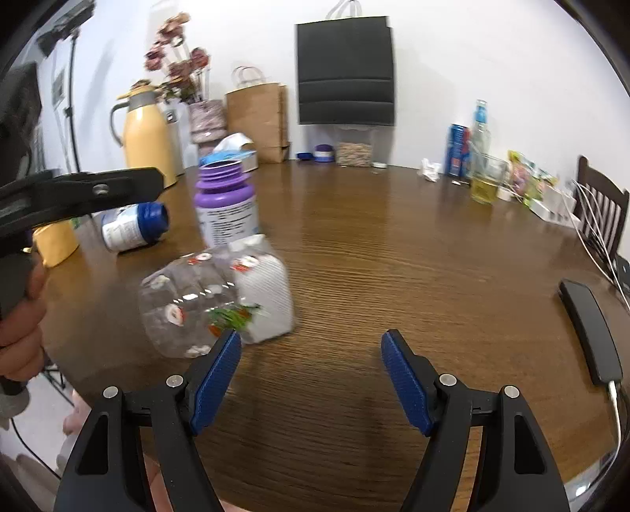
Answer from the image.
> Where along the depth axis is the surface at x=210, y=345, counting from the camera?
The distance between the lens and the surface at x=210, y=345 is 0.138 meters.
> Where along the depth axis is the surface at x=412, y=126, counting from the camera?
The distance between the lens and the surface at x=412, y=126 is 0.594 meters.
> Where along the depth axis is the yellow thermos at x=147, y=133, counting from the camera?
The distance between the lens and the yellow thermos at x=147, y=133 is 0.442 meters.
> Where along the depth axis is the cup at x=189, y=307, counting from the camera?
The distance between the lens and the cup at x=189, y=307 is 0.125 meters.
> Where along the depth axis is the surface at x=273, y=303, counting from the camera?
The distance between the lens and the surface at x=273, y=303 is 0.145 meters.
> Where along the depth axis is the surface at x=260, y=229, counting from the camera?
The distance between the lens and the surface at x=260, y=229 is 0.312 meters.
